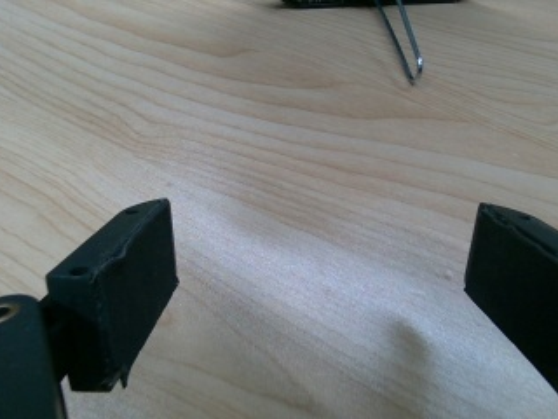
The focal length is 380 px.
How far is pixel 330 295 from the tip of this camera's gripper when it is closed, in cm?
2.4

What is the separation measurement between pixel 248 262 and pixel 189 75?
0.103 metres

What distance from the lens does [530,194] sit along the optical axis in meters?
0.144

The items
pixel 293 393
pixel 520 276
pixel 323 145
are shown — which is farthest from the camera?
pixel 323 145

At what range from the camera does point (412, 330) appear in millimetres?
115

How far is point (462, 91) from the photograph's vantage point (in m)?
0.177

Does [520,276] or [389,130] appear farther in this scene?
[389,130]

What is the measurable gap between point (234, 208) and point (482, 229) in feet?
0.271

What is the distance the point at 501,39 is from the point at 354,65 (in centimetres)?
8.7

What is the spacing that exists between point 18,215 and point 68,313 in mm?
97

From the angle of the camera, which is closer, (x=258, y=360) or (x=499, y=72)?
(x=258, y=360)

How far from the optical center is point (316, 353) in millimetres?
112

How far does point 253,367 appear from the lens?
0.110 m

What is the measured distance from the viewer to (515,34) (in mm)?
204

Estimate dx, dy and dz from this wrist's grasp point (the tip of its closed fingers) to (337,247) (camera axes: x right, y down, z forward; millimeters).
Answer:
(9, 7, 19)

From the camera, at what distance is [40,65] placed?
7.32 inches

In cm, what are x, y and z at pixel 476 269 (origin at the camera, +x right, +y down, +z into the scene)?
(4.9, 1.5, 9.3)

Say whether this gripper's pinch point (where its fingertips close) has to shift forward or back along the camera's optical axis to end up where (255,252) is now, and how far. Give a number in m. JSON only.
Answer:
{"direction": "forward", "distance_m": 0.018}

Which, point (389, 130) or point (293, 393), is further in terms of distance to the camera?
point (389, 130)

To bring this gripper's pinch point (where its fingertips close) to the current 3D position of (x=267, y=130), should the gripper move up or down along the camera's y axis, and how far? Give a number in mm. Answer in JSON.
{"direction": "up", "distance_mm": 40}

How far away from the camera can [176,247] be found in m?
0.132

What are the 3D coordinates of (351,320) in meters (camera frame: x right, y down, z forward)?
(0.023, 0.034, 0.117)

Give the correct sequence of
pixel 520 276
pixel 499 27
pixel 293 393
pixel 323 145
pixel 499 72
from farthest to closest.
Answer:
pixel 499 27 → pixel 499 72 → pixel 323 145 → pixel 293 393 → pixel 520 276

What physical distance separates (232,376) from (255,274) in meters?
0.032

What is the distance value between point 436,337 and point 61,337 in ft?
0.328

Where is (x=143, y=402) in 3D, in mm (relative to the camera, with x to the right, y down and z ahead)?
(-37, 53, 105)

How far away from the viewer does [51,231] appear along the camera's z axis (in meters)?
0.135
